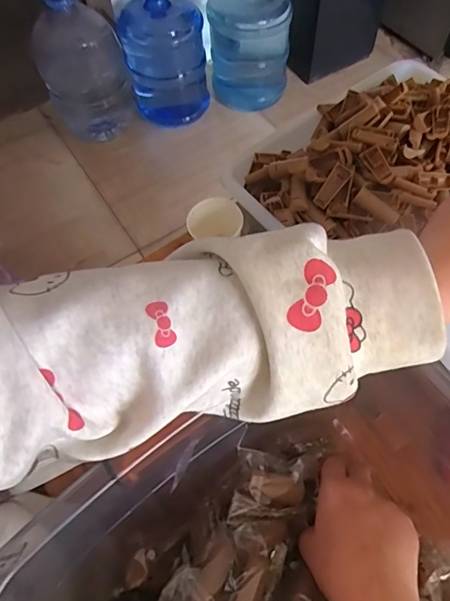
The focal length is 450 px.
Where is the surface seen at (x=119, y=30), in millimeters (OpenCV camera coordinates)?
(-324, -829, 1348)

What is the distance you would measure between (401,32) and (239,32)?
0.668 m

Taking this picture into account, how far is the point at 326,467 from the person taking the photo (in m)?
0.399

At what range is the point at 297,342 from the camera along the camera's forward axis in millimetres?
233

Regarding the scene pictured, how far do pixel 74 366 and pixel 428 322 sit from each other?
0.186 metres

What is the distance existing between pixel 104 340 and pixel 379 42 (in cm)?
181.4

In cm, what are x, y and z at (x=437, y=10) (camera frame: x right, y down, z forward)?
(74.3, -101.5, 144.3)

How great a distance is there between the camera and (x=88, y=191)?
140.8cm

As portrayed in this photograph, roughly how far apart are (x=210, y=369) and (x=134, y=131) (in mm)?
1368

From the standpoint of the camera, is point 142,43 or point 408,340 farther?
point 142,43

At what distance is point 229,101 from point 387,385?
1.283 metres

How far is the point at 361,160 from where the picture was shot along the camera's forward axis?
0.476 m

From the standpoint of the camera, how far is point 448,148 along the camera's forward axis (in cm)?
49.1

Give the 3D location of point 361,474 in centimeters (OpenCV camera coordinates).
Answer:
(11.6, 14.4, 38.9)

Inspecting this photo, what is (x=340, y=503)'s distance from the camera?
0.352 m

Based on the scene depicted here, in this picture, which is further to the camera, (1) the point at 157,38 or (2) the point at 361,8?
(2) the point at 361,8

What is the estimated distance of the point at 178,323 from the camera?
24.2 cm

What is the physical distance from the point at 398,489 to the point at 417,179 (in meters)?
0.322

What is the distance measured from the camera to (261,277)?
23.8 cm

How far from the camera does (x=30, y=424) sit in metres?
0.232

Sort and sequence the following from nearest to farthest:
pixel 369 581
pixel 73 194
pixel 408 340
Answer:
pixel 408 340
pixel 369 581
pixel 73 194

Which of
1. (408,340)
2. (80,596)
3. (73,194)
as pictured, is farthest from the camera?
(73,194)

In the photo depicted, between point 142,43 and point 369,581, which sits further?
point 142,43
